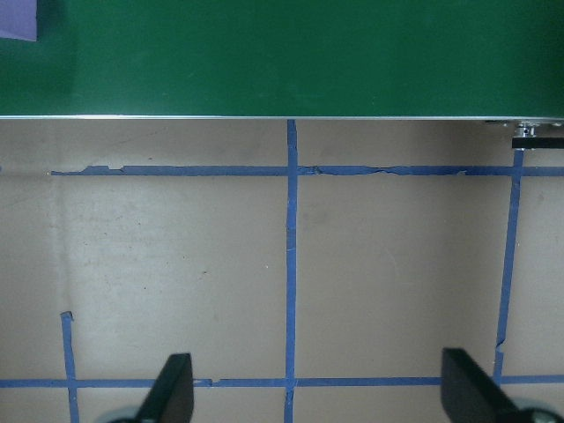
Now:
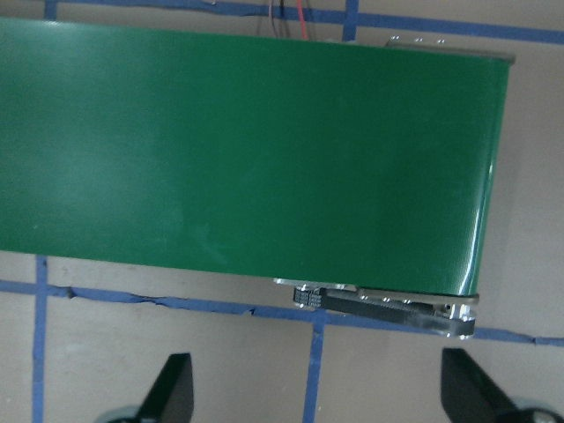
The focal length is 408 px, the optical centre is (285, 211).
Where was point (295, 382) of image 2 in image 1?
[499, 225]
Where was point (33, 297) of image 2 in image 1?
[286, 178]
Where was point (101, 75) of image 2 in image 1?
out of view
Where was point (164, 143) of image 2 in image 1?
[443, 18]
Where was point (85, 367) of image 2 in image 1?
[330, 232]
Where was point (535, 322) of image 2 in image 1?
out of view
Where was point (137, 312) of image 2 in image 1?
[372, 181]
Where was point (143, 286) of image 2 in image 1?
[376, 159]
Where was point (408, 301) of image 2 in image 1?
out of view
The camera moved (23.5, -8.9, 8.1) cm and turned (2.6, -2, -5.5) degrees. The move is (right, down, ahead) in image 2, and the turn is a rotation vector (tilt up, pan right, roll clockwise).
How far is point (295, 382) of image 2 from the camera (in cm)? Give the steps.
Same point in image 1: (499, 225)
Lens distortion: small
With the camera's turn undone = (499, 225) rotated by (-2.6, 2, 5.5) degrees = (515, 266)
Parallax in x = 515 - 295 = 220 px
Pixels from centre = 515 - 285 = 230 px
Depth = (focal length · move right - pixels from centre · move ahead) / parallax = (408 · 23.5 - 230 · 8.1) / 220 = (9588 - 1863) / 220 = 7725 / 220 = 35.1 cm
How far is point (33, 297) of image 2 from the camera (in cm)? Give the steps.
Same point in image 1: (286, 178)
Lens distortion: small
With the camera's turn undone = (286, 178) rotated by (-2.6, 2, 5.5) degrees = (302, 197)
Parallax in x = 302 - 33 = 269 px
Pixels from centre = 302 - 285 = 17 px
Depth = (focal length · move right - pixels from centre · move ahead) / parallax = (408 · 23.5 - 17 · 8.1) / 269 = (9588 - 137.7) / 269 = 9450.3 / 269 = 35.1 cm
